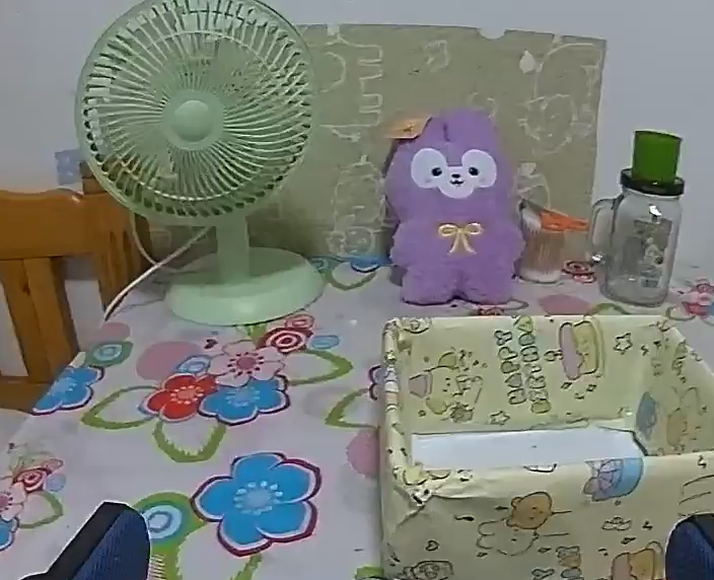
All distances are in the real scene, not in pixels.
What distance separates the point at (571, 179) from the point at (21, 453)?
65.8 cm
What distance separates the point at (571, 293) from the point at (619, 530)?
42.6 cm
What distance separates the point at (57, 494) from the point at (599, 486)?
34.4 cm
Is the point at (446, 366) out past 20 cm from the camera? (Y/N)
Y
Which is nearer to the camera, would you say: the point at (571, 179) or the point at (599, 486)?
The point at (599, 486)
